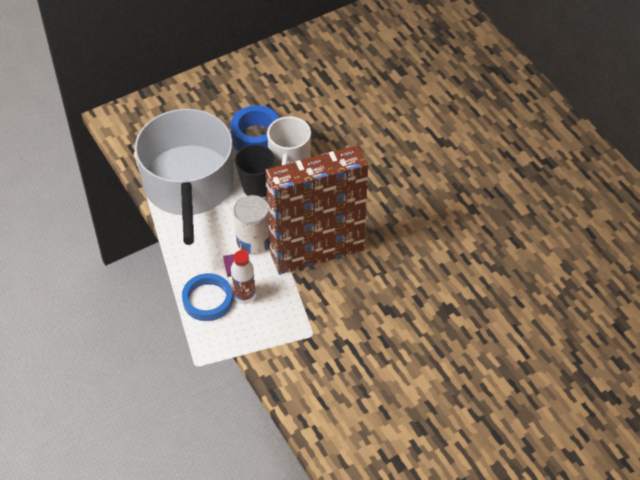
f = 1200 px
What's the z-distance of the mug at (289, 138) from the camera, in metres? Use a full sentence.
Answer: The camera is separated from the mug at (289, 138) by 2.60 meters.
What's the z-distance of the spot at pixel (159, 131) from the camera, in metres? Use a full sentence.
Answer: The camera is separated from the spot at pixel (159, 131) by 2.56 meters.
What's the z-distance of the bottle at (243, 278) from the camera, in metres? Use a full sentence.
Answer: The camera is separated from the bottle at (243, 278) by 2.32 meters.
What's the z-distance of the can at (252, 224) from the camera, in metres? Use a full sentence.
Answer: The camera is separated from the can at (252, 224) by 2.37 meters.
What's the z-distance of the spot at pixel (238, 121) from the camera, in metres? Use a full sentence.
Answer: The camera is separated from the spot at pixel (238, 121) by 2.61 meters.
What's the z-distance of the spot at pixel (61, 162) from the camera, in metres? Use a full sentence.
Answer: The camera is separated from the spot at pixel (61, 162) by 3.51 meters.
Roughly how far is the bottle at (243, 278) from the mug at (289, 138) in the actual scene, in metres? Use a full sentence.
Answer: In the real scene, the bottle at (243, 278) and the mug at (289, 138) are separated by 0.42 meters, point to point.
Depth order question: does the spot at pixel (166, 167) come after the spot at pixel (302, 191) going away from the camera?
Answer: yes
